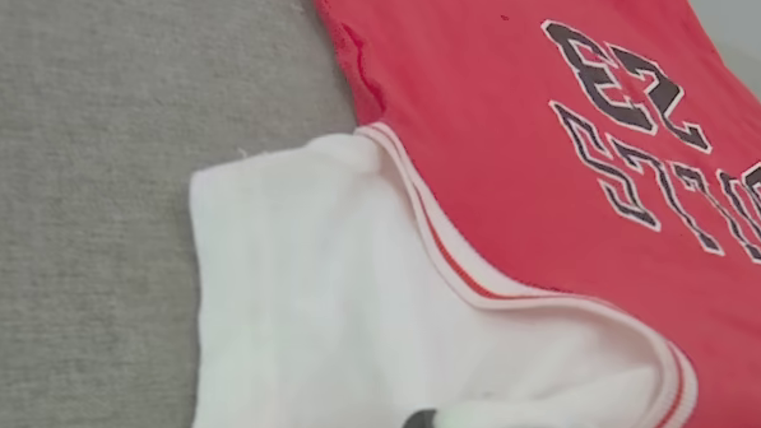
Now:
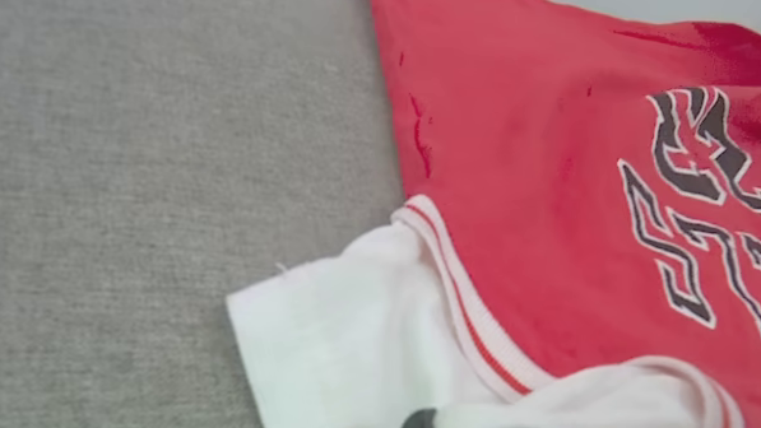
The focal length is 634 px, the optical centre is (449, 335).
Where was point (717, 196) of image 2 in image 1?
[650, 127]
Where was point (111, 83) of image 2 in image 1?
[96, 24]
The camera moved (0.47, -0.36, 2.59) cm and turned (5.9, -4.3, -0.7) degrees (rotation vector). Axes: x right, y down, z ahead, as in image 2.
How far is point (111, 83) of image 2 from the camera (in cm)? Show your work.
In image 1: (96, 24)
Lens distortion: small
With the camera's turn undone = (96, 24) rotated by (-5.9, 4.3, 0.7) degrees = (172, 107)
Shift in x = 172 - 111 = 61 px
Pixels from centre = 172 - 449 = -277 px
Depth = (focal length · move right - pixels from centre · move ahead) / shift = (634 · 0.47 - (-277) · 2.59) / 61 = (297.98 - (-717.43)) / 61 = 1015.41 / 61 = 16.6 cm
